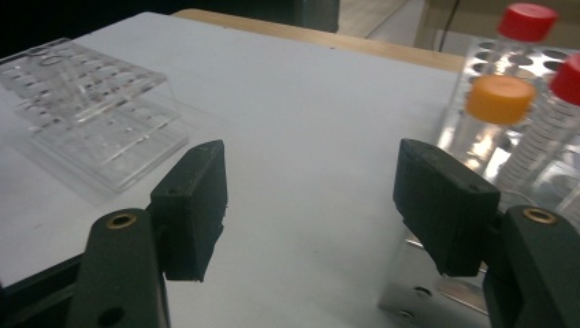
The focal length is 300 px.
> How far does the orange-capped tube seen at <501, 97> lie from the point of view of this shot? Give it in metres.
Approximately 0.105 metres.
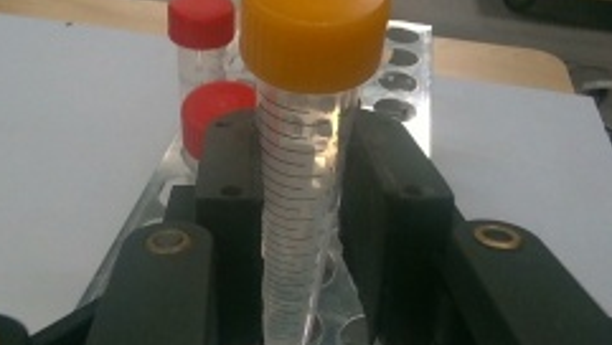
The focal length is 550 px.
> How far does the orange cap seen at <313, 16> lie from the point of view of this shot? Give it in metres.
Approximately 0.066 metres.
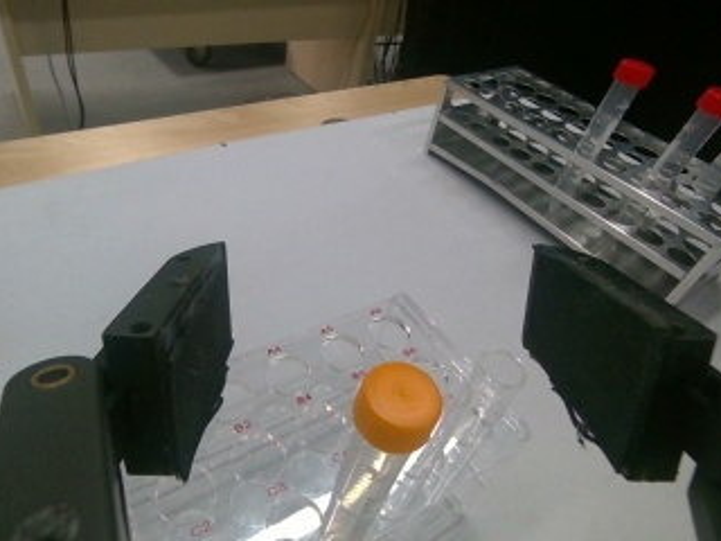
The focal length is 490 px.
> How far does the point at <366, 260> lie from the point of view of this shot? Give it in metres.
Approximately 0.344 metres.
